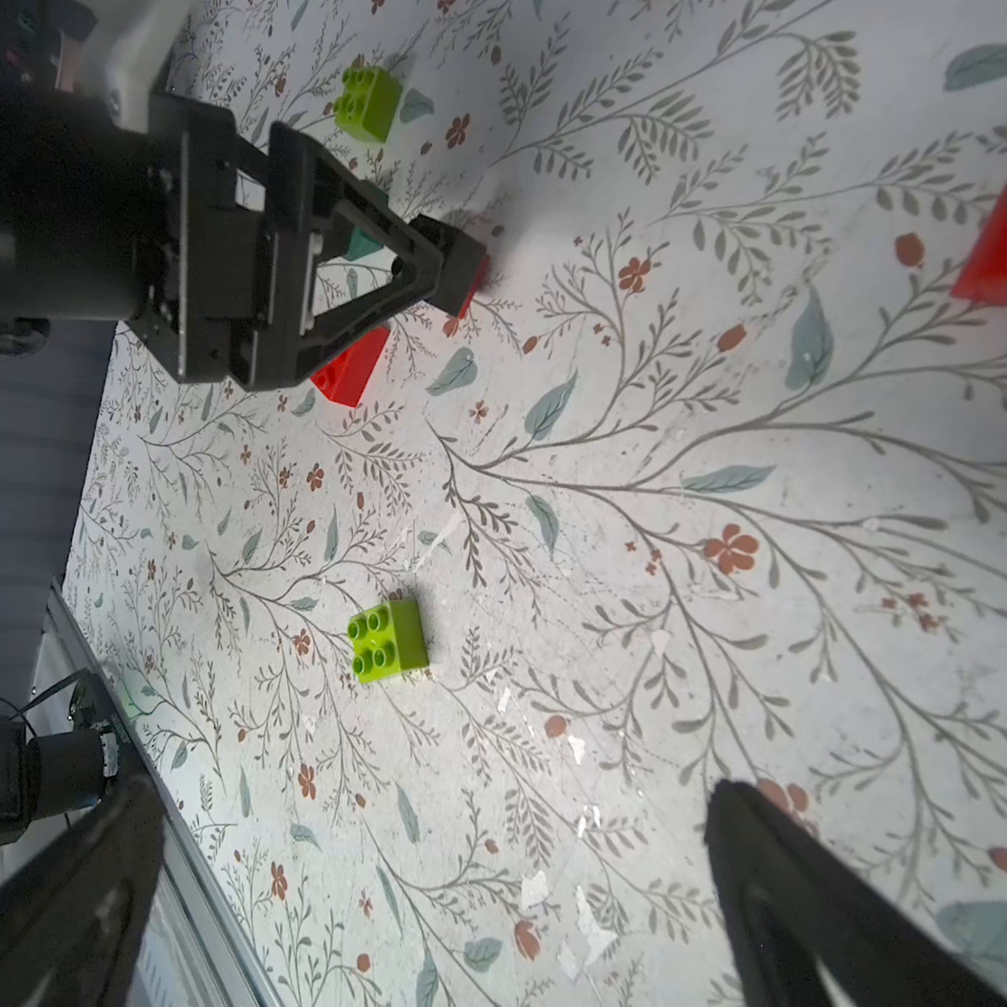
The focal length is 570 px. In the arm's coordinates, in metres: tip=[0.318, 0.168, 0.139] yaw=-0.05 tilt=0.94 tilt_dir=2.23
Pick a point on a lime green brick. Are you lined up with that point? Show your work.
Lime green brick: pixel (384, 631)
Going straight down, the gripper lands at: (702, 716)
Error right in the picture: about -0.139 m
Error up in the picture: about 0.023 m
Picture right, in the arm's axes = (cos(yaw), sin(yaw)) = (cos(-0.05), sin(-0.05)) = (0.999, -0.050)
Picture up, in the arm's axes = (-sin(yaw), cos(yaw)) = (0.050, 0.999)
Move = error right * picture right + error up * picture up = -0.139 * (0.999, -0.050) + 0.023 * (0.050, 0.999) = (-0.138, 0.030) m
Goal = tip + move = (0.318, 0.168) + (-0.138, 0.030) = (0.180, 0.198) m
Length of the move = sqrt((-0.138)^2 + 0.030^2) = 0.141 m
Lined up (within 0.02 m)? 0.141 >= 0.02, so no
